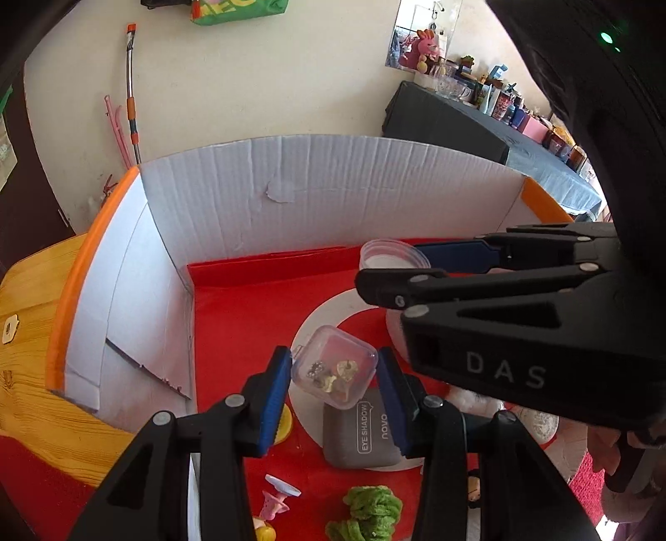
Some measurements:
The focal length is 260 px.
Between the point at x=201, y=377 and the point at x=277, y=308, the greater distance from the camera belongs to the point at x=277, y=308.
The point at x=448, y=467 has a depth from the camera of 5 cm.
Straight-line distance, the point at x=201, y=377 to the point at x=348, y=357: 10 cm.
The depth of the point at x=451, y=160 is 15 cm.
